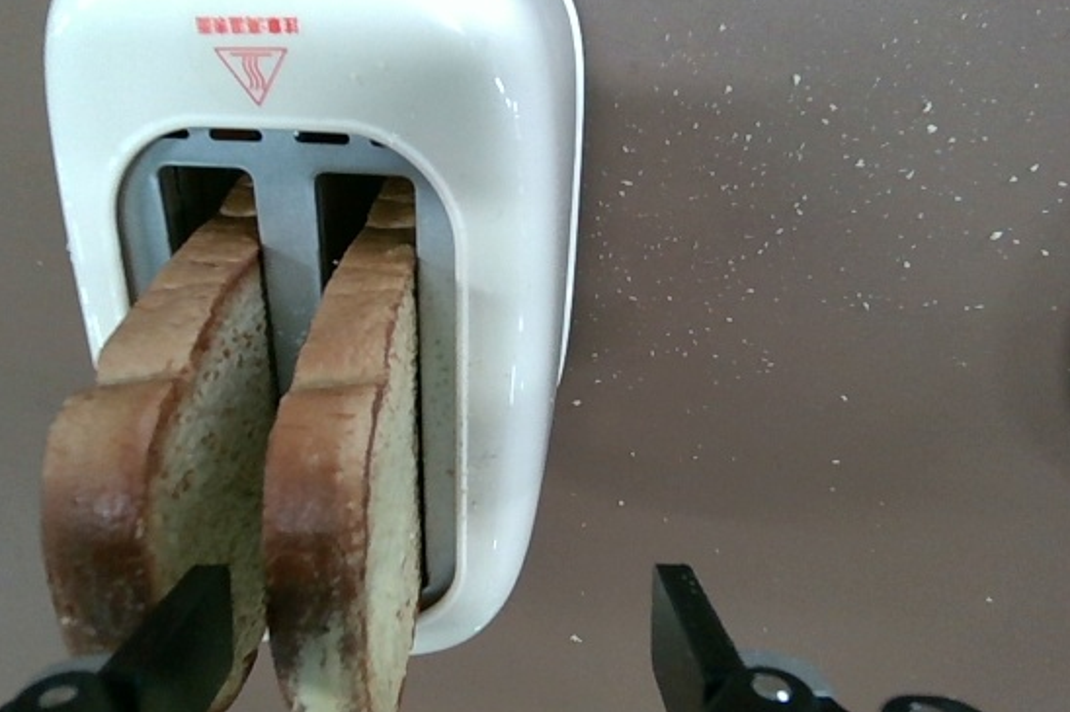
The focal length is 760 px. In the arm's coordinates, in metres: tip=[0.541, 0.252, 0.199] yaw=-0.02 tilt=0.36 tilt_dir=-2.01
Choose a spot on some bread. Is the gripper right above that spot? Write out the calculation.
Bread: pixel (342, 451)
Spot straight below the gripper: (477, 462)
Gap right in the picture: about -0.014 m
Gap up in the picture: about 0.044 m
Picture right, in the arm's axes = (cos(yaw), sin(yaw)) = (cos(-0.02), sin(-0.02)) = (1.000, -0.020)
Picture up, in the arm's axes = (-sin(yaw), cos(yaw)) = (0.020, 1.000)
Move = gap right * picture right + gap up * picture up = -0.014 * (1.000, -0.020) + 0.044 * (0.020, 1.000) = (-0.013, 0.044) m
New position = tip + move = (0.541, 0.252) + (-0.013, 0.044) = (0.528, 0.296) m
Distance to move = sqrt((-0.013)^2 + 0.044^2) = 0.046 m
Lined up (within 0.02 m)? 0.046 >= 0.02, so no
